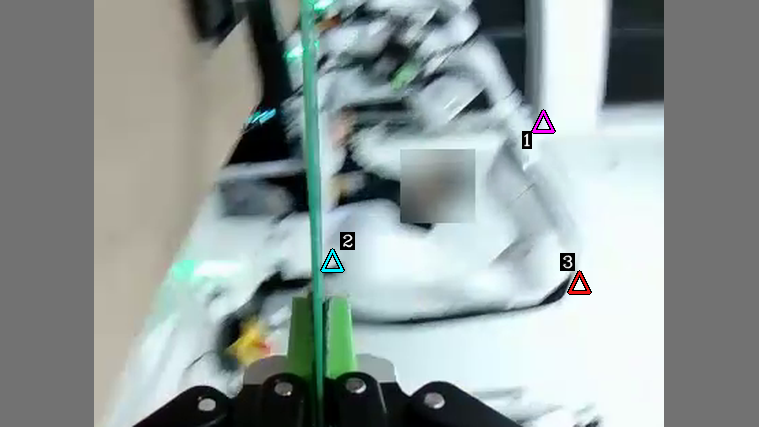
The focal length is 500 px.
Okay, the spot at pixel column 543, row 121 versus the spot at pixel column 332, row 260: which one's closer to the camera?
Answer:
The spot at pixel column 332, row 260
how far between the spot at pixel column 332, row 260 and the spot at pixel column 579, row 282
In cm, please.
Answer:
311 cm
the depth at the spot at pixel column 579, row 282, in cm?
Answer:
351 cm
